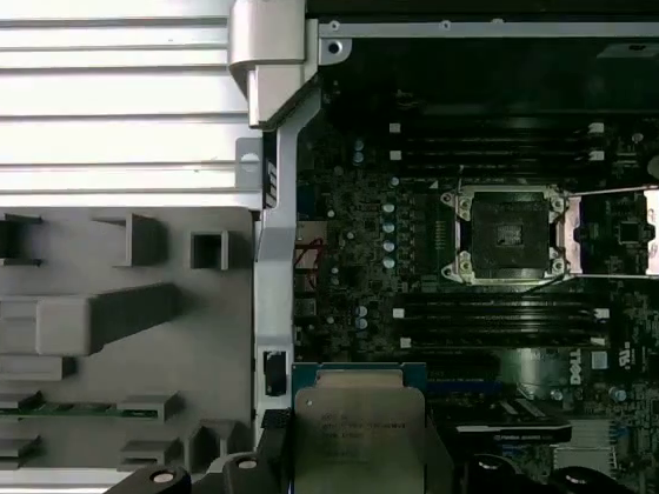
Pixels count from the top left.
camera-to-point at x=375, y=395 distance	151 mm
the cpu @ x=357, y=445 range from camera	150 mm
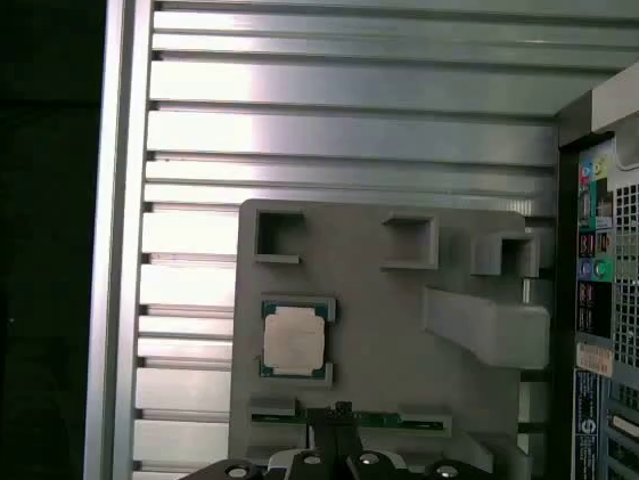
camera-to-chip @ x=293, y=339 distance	324 mm
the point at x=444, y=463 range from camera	110 mm
